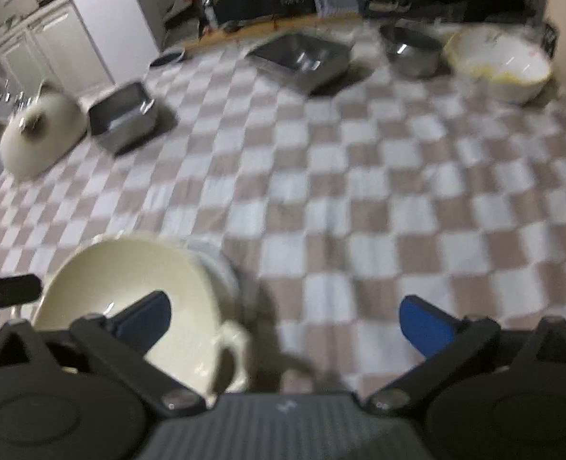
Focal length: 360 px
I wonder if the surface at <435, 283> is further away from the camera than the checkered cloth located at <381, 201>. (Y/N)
N
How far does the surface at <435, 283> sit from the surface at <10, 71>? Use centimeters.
315.6 cm
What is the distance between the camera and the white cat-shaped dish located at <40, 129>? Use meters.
0.456 m
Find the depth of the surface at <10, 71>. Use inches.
78.3 in
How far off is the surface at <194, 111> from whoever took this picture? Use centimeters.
47.8 cm
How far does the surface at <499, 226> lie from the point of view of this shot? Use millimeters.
266 mm
